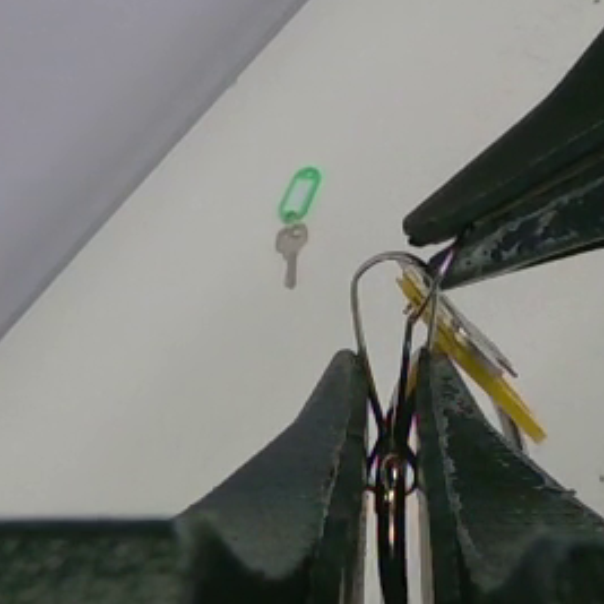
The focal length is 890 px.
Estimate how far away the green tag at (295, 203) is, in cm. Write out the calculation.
Physical size ≈ 4.7 cm
Edges: (285, 223), (313, 169)
Size in the image = √((313 − 285)² + (223 − 169)²) = 61 px
Depth = focal length × physical size / size in the image = 890 × 4.7 / 61 = 68.6 cm
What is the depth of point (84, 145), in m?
0.727
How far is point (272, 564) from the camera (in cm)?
6.3
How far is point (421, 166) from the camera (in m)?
0.621
